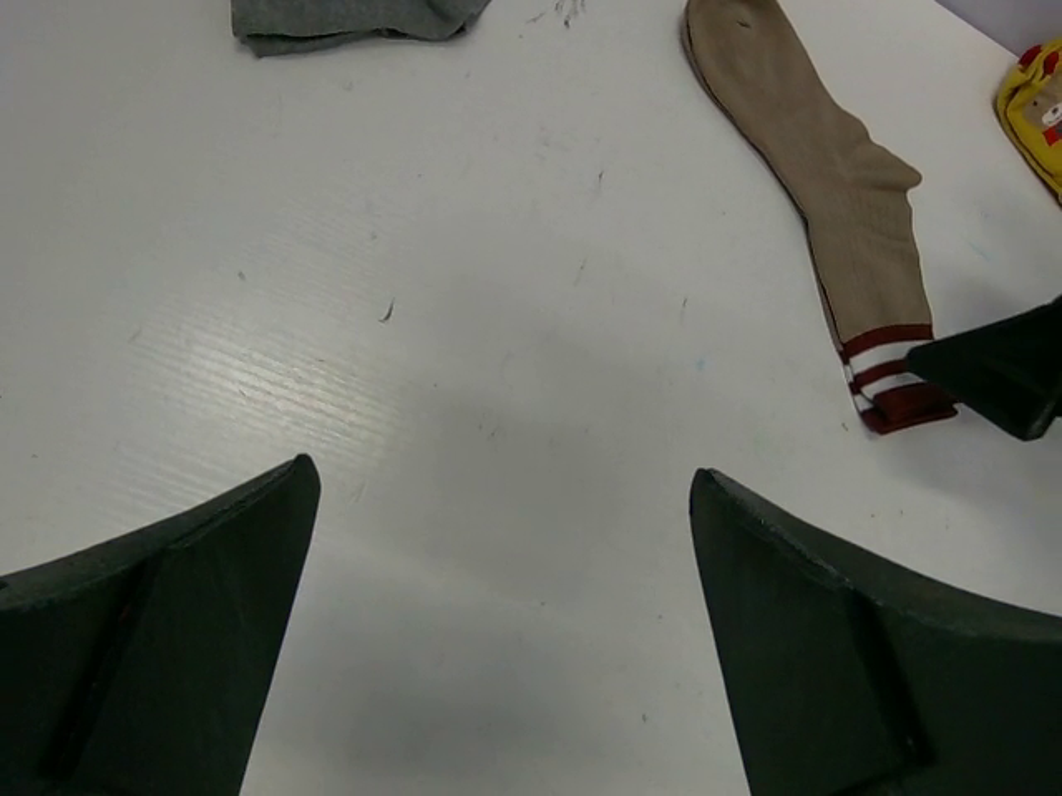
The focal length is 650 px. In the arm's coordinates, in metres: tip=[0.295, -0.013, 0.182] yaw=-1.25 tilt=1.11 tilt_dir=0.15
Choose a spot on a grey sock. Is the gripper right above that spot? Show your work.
Grey sock: at (271, 25)
Going straight down, the gripper lands at: (403, 505)
Error right in the image: about -0.079 m
Error up in the image: about 0.228 m
Image right, in the arm's axes = (cos(yaw), sin(yaw)) = (cos(-1.25), sin(-1.25)) = (0.315, -0.949)
Image up, in the arm's axes = (-sin(yaw), cos(yaw)) = (0.949, 0.315)
Move = error right * image right + error up * image up = -0.079 * (0.315, -0.949) + 0.228 * (0.949, 0.315) = (0.191, 0.147) m
New position = tip + move = (0.295, -0.013) + (0.191, 0.147) = (0.486, 0.134) m
Distance to move = sqrt(0.191^2 + 0.147^2) = 0.241 m
Lined up (within 0.02 m)? 0.241 >= 0.02, so no
